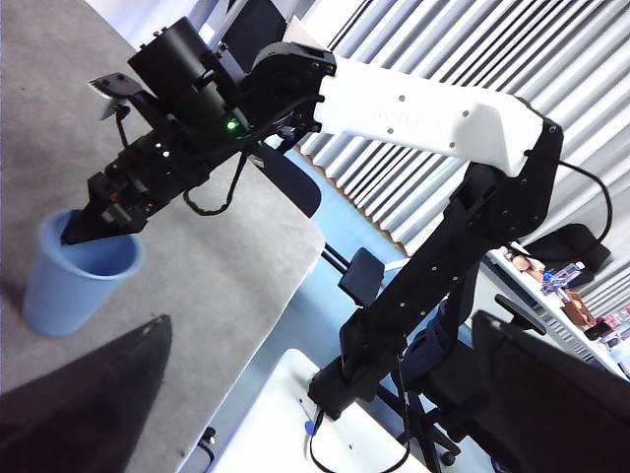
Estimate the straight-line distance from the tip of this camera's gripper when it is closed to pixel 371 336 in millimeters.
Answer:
428

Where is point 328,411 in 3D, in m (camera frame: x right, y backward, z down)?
(0.008, -0.579, 0.225)

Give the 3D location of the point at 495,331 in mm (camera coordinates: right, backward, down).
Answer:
(45, -117, 25)

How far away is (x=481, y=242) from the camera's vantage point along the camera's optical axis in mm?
485

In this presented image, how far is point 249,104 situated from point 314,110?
0.057 m

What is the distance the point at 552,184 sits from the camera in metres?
0.432

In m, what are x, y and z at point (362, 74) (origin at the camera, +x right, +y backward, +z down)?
(0.035, -0.386, -0.140)

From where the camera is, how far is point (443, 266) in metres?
0.506

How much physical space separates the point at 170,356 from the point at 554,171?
0.446 metres

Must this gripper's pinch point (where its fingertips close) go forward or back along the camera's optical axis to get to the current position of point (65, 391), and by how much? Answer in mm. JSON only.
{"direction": "back", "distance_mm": 46}

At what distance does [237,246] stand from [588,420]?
0.683m

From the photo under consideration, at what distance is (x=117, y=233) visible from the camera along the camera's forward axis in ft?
1.364

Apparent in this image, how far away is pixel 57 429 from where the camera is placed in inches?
3.28

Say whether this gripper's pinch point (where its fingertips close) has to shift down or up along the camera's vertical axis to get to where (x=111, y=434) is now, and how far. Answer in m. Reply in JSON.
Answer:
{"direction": "down", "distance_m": 0.017}

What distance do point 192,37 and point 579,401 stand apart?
0.362m

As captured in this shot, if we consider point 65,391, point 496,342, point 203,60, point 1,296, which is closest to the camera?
point 65,391

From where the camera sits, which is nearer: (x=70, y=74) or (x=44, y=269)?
(x=44, y=269)

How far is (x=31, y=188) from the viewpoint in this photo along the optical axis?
53.6 cm

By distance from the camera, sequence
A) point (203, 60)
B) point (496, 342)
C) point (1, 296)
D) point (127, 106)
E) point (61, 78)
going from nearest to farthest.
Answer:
point (496, 342) < point (203, 60) < point (127, 106) < point (1, 296) < point (61, 78)

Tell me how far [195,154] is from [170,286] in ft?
0.808

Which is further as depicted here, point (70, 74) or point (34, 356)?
point (70, 74)

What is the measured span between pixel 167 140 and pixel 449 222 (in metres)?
0.307

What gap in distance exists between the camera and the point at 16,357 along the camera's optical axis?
39.9 centimetres

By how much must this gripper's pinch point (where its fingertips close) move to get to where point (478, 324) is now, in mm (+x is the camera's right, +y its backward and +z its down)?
(45, 4, -2)

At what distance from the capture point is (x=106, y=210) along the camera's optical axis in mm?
394

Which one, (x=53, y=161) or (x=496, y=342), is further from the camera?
(x=53, y=161)

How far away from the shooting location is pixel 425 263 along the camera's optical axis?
0.511 metres
